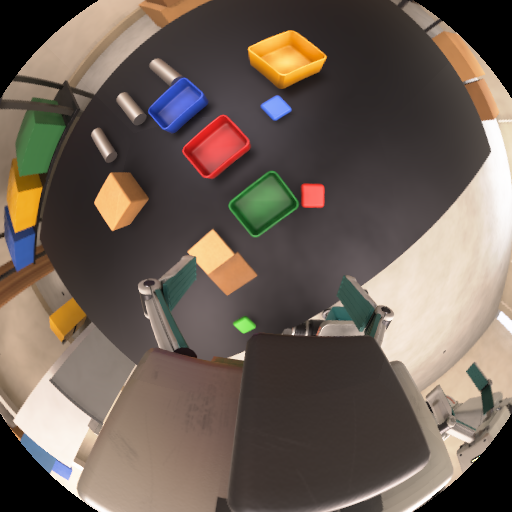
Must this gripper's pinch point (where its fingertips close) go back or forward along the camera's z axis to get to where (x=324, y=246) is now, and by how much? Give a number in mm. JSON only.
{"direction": "forward", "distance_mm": 145}

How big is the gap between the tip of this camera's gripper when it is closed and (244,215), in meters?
0.160

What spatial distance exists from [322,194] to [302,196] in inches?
1.34

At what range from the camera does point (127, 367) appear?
3.971 ft

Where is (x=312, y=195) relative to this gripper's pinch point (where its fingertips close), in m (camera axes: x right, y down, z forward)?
(0.078, -0.119, 0.102)

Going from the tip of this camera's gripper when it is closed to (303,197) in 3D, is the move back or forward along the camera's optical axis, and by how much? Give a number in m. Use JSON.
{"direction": "forward", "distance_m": 0.105}

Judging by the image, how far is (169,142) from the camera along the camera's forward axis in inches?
10.18

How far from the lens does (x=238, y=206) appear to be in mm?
296

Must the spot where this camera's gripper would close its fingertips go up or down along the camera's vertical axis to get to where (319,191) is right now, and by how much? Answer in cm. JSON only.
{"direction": "up", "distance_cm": 12.6}

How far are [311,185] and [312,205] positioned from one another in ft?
0.109

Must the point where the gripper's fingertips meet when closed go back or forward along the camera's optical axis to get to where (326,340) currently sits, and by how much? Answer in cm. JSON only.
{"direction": "back", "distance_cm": 13.8}

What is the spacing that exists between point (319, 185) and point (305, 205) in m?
0.042

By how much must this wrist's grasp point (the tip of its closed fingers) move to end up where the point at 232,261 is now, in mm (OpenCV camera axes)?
(-57, -10, 161)

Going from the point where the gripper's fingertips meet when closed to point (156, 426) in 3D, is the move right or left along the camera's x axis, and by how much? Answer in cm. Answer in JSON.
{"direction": "left", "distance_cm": 3.7}

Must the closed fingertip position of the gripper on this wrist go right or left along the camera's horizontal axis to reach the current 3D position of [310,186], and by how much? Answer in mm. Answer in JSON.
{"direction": "right", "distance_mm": 74}

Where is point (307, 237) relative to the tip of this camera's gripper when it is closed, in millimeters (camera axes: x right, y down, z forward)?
(77, -53, 141)

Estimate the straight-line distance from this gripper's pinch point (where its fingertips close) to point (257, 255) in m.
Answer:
0.160

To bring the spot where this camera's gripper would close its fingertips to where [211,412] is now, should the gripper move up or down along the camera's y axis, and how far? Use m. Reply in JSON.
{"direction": "down", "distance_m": 0.017}

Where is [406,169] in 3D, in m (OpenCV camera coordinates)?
(0.302, -0.174, 0.245)

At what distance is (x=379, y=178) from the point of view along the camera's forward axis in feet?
0.855
